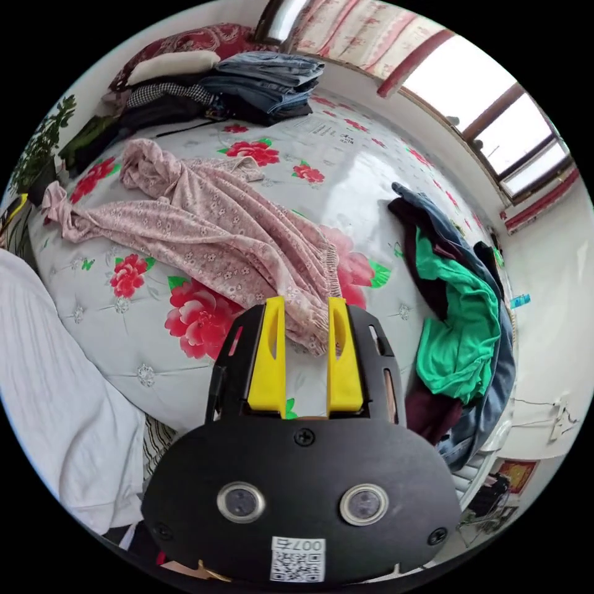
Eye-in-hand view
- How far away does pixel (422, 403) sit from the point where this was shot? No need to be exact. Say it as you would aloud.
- Two hundred seventy-two millimetres
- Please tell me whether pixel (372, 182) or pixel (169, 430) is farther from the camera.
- Pixel (372, 182)
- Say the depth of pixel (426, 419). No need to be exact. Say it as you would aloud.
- Two hundred sixty-one millimetres
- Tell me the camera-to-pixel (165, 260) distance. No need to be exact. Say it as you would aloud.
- Two hundred forty-two millimetres
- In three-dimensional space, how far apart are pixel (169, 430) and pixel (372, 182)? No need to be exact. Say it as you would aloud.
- Eight hundred twenty millimetres
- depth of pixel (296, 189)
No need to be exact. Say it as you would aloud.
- Three hundred sixty-nine millimetres
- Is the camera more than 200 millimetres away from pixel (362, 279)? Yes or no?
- Yes
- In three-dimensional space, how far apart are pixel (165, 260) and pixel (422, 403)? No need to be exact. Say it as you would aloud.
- Five hundred sixty-six millimetres
